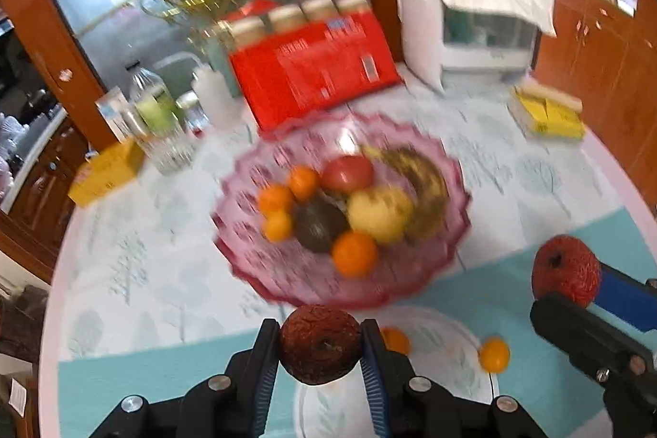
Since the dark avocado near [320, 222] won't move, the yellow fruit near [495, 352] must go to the left in the image to meet it.
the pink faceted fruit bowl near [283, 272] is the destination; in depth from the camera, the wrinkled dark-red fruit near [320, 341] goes farther
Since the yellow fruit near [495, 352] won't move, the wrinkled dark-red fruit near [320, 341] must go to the right in the image to meet it.
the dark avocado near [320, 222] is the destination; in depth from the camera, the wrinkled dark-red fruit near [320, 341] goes farther
